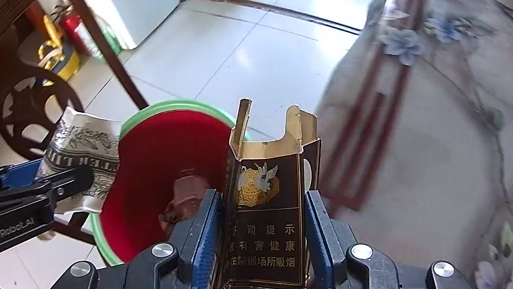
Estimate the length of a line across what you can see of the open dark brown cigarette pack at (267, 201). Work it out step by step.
Actual size ≈ 3.3 cm
Edge pixels: (223, 196), (304, 206)
Apparent size = √((304 − 223)² + (206 − 196)²) = 82 px
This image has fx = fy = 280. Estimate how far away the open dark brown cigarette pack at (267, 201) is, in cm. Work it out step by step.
Distance from the camera = focal length × actual size / apparent size = 280 × 3.3 / 82 = 11.3 cm
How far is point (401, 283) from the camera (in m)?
0.062
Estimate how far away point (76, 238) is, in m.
0.493
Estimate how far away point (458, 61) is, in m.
0.276
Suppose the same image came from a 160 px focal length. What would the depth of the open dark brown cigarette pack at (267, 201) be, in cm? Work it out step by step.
Distance from the camera = focal length × actual size / apparent size = 160 × 3.3 / 82 = 6.4 cm
